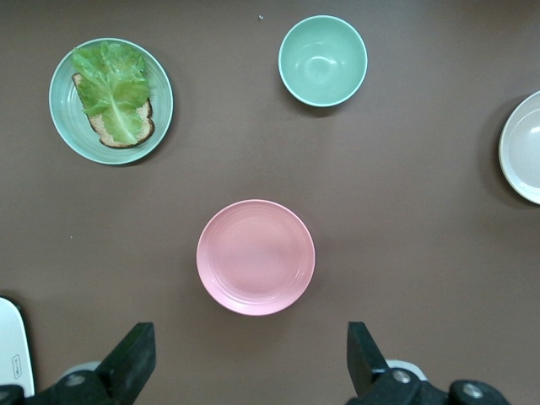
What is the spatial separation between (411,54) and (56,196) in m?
0.646

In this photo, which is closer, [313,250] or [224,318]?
[313,250]

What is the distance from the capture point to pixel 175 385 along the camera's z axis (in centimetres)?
58.9

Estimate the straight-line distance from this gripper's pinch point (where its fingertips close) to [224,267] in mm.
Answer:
413

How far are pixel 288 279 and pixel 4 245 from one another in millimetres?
498

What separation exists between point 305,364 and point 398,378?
0.536 meters

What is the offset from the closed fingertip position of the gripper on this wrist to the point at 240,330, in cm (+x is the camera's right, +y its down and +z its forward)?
(-4.8, 15.9, 41.6)

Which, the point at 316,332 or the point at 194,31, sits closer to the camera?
the point at 194,31

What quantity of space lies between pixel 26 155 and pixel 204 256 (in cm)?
34.9

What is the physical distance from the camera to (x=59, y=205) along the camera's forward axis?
0.559 metres

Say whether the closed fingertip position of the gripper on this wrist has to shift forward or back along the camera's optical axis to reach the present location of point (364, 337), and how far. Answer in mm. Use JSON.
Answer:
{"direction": "back", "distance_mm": 34}

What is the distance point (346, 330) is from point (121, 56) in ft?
1.950

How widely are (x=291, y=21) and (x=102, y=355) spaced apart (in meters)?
0.667

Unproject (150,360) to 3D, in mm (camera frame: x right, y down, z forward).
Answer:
(-55, 70, 146)

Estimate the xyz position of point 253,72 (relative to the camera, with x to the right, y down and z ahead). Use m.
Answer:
(-0.032, -0.221, 0.541)

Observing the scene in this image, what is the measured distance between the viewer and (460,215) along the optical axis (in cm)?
56.3

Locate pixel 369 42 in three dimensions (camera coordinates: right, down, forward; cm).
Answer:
(16.1, -27.1, 53.8)

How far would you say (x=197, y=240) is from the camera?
0.567m

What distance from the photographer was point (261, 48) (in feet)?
1.766

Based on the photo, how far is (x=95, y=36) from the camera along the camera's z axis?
1.761ft

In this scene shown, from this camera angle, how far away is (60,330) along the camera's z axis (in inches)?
22.78

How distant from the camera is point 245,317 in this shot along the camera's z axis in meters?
0.579

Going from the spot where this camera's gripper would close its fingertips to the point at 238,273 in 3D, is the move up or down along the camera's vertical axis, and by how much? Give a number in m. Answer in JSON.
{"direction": "down", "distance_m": 0.055}

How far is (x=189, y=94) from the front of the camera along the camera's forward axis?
0.544 metres
